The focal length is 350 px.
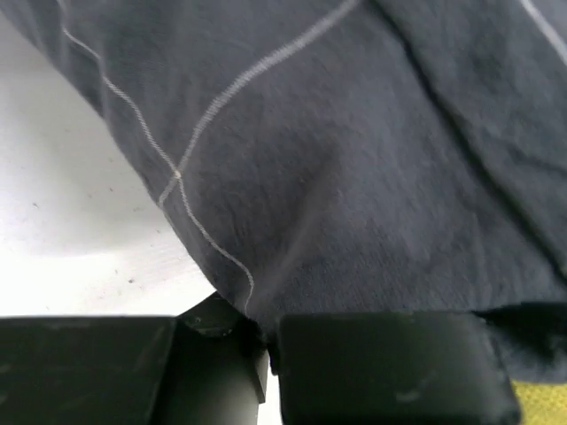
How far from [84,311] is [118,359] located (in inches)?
8.92

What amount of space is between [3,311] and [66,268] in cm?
3.9

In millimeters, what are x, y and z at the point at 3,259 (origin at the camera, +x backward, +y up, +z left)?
(-204, -25, 168)

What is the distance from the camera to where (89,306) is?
22.3cm

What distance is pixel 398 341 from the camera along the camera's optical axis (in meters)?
0.032

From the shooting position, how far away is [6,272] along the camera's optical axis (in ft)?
0.672

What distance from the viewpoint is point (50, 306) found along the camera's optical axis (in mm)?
214

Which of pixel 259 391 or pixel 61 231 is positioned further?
pixel 61 231

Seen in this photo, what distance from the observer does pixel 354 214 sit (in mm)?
82

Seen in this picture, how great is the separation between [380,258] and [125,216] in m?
0.200

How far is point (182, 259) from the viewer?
248mm

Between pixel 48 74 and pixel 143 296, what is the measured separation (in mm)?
154

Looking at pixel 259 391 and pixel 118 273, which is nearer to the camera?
pixel 259 391

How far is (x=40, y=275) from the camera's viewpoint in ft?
0.695

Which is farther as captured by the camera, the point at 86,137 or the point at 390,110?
the point at 86,137

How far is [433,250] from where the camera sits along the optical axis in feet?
0.264

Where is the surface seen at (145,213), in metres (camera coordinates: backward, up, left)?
(-0.237, 0.003, 0.096)
